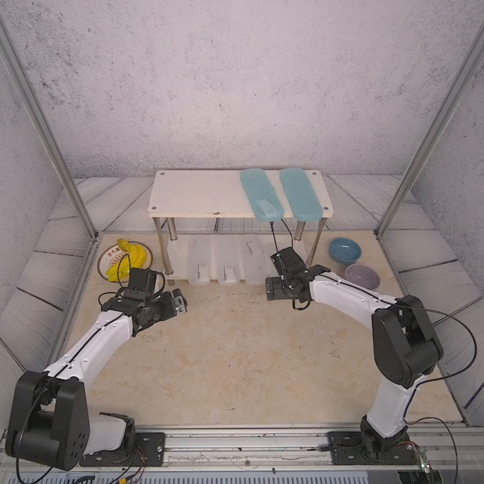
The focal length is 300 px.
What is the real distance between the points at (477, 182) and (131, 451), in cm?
108.9
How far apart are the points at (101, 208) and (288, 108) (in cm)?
76.7
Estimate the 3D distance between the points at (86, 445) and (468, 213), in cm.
103.8
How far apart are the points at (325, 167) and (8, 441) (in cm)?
107.2
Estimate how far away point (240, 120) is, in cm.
93.6
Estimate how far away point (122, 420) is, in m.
0.652
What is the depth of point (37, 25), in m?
0.749
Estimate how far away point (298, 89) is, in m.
0.870
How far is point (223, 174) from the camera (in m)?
0.916
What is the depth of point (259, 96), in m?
0.881
